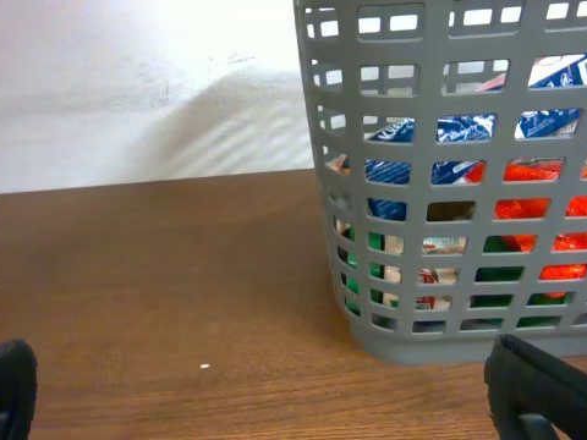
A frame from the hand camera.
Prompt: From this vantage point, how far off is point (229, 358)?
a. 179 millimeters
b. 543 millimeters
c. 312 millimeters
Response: c

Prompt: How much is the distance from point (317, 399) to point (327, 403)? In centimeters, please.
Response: 0.8 centimeters

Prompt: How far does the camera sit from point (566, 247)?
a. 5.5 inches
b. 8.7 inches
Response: b

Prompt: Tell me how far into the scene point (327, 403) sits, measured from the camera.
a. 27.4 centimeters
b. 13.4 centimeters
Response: a

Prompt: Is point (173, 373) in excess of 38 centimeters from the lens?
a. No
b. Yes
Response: a

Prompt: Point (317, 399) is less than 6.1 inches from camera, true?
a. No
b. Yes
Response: a

